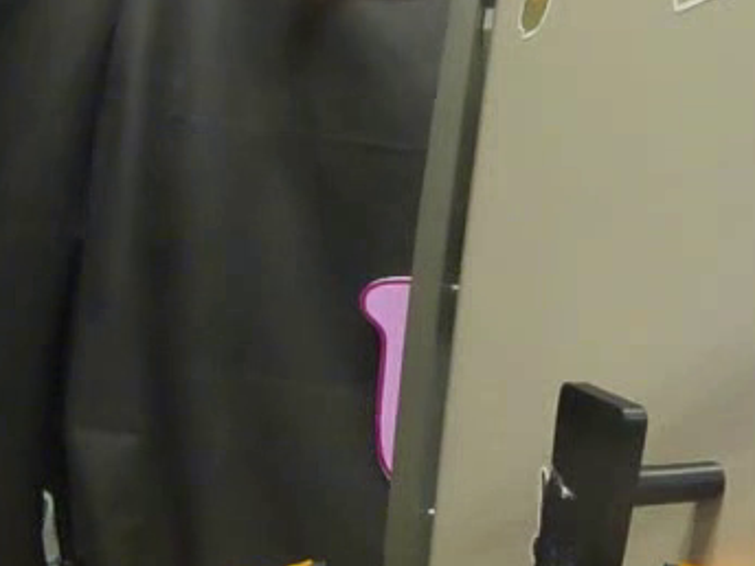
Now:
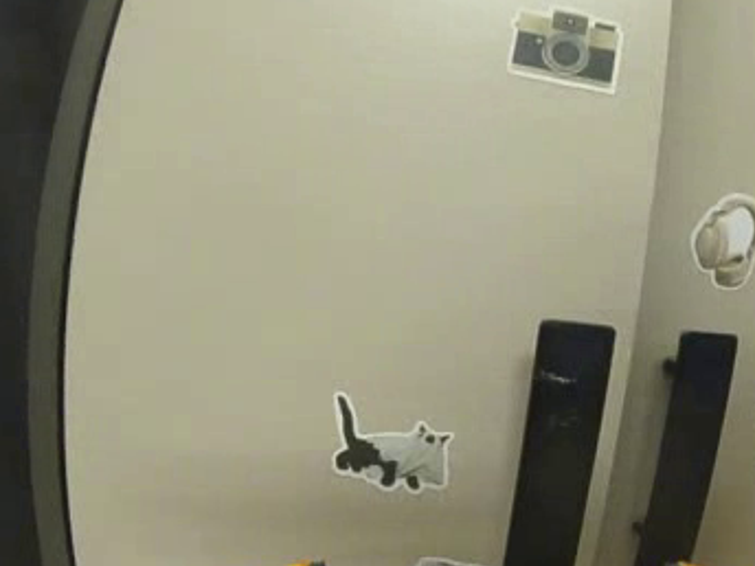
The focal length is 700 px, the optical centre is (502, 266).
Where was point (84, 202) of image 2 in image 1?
[464, 258]
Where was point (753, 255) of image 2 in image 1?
out of view
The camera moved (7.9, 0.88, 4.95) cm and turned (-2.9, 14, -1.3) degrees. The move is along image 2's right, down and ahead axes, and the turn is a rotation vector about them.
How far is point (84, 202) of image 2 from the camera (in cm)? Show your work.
Match in image 1: (464, 258)
Lens distortion: too large to triangulate
Estimated depth ≈ 24.9 cm
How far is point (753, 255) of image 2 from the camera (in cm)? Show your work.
Match in image 1: out of view, so can't triangulate
Estimated depth ≈ 31.8 cm
